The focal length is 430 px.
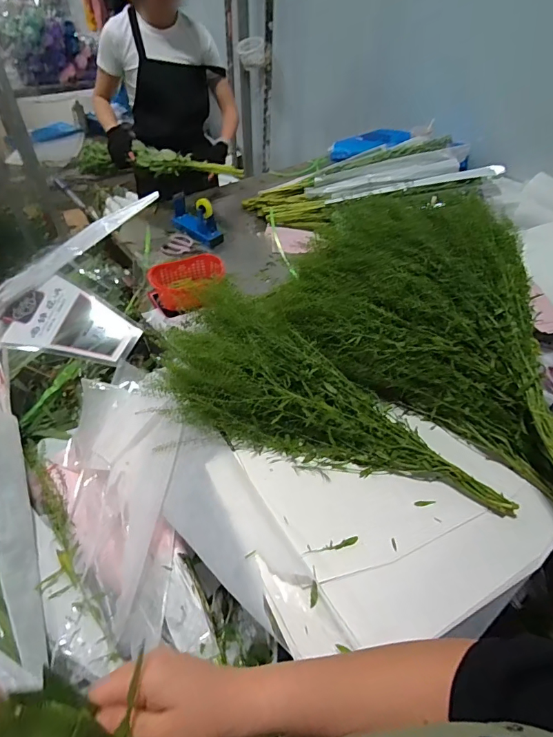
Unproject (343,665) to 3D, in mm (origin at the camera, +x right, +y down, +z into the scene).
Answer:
(58, 253, 365)

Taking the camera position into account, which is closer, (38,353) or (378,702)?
(378,702)

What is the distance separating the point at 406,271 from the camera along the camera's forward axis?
91.7 centimetres

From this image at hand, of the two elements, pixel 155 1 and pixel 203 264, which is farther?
pixel 155 1

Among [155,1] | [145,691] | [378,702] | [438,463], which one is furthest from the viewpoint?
[155,1]

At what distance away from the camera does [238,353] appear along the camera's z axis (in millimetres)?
792

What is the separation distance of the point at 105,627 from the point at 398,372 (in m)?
0.749

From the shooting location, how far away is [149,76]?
1.451 metres

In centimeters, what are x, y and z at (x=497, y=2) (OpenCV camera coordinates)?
(78.3, -129.6, 150.2)

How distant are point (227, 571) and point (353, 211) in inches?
33.70

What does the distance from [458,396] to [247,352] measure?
450 millimetres

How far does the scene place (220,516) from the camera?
0.770 m

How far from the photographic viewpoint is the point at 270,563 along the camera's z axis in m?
0.711

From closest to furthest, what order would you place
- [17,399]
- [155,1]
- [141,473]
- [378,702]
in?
[378,702] < [141,473] < [17,399] < [155,1]

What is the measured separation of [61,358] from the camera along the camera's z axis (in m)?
1.139

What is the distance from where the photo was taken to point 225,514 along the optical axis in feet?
2.530

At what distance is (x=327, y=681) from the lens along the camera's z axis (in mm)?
354

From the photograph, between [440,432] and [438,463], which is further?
[440,432]

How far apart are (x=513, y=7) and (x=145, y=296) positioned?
1.578m

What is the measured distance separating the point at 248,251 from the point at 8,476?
108.9 cm

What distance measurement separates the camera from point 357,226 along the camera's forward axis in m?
1.024

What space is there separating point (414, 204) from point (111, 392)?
0.904 m

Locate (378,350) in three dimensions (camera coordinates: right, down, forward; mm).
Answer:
(215, -39, 901)
